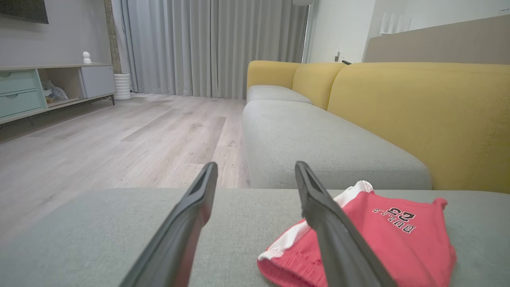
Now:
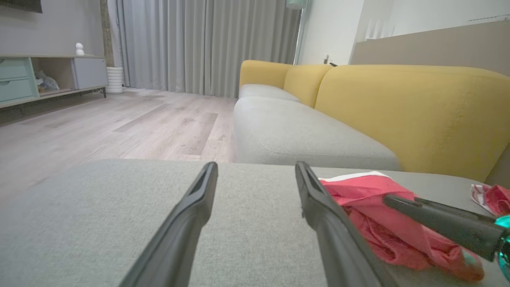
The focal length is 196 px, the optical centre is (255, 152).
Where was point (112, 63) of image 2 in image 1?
[120, 70]
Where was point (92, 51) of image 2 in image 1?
[99, 59]
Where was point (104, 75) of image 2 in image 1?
[112, 83]
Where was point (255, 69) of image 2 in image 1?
[263, 69]
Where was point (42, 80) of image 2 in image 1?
[50, 91]
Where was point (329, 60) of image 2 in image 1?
[340, 57]
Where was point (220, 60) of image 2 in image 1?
[227, 62]
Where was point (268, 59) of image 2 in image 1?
[275, 58]
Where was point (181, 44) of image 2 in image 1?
[187, 47]
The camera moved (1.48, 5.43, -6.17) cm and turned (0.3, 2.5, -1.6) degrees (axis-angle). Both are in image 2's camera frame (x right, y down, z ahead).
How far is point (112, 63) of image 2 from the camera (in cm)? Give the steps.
Same point in image 1: (120, 70)
Lens distortion: small
With the camera's turn undone = (120, 70) rotated by (-0.3, -2.5, 1.6) degrees = (110, 65)
Parallax in x = 110 - 112 = -2 px, too small to triangulate
Estimated depth: about 261.3 cm
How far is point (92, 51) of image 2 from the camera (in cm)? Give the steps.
Same point in image 1: (99, 59)
Lens distortion: too large to triangulate
Estimated depth: about 243.1 cm
